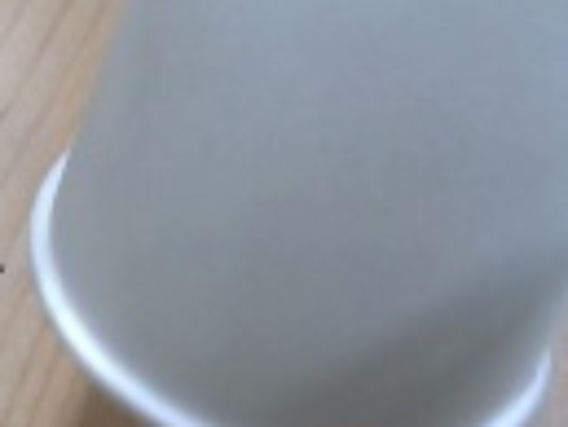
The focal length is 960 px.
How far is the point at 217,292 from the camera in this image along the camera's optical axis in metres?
0.113

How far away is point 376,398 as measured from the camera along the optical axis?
0.117 metres

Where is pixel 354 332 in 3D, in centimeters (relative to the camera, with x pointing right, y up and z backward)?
(0.8, -1.4, -11.2)

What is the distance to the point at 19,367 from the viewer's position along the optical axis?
0.176 m

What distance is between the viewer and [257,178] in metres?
0.105

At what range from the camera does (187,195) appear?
110 mm

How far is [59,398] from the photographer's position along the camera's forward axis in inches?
6.93

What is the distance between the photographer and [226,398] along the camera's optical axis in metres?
0.119

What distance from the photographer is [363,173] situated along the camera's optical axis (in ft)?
0.333

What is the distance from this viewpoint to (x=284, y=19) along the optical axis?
0.318 feet
